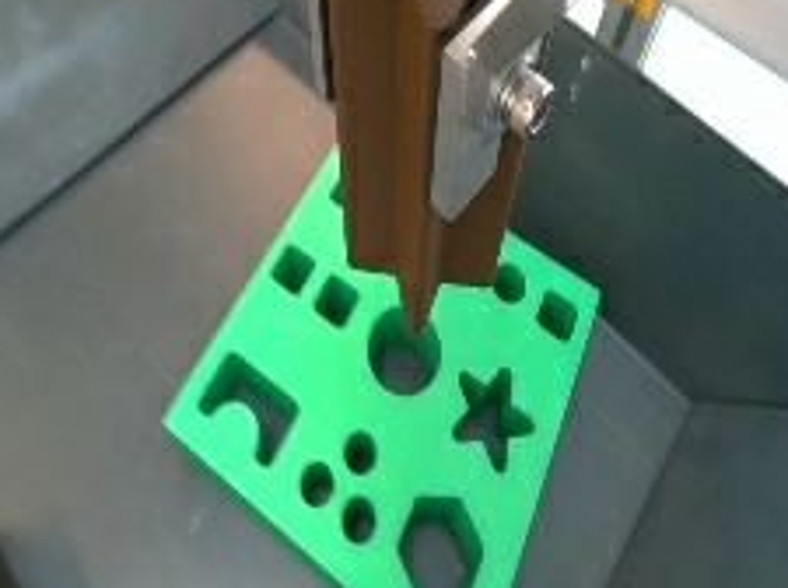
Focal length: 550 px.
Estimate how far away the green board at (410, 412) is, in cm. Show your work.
Actual span ≈ 22.7 cm
Edge pixels: (239, 305), (538, 493)
Span in the image = √((538 − 239)² + (493 − 305)²) = 353 px
Depth = focal length × actual span ÷ span in the image = 550 × 22.7 ÷ 353 = 35.4 cm
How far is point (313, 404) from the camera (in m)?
0.371
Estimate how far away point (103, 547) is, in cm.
37.5
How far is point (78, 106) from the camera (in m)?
0.501
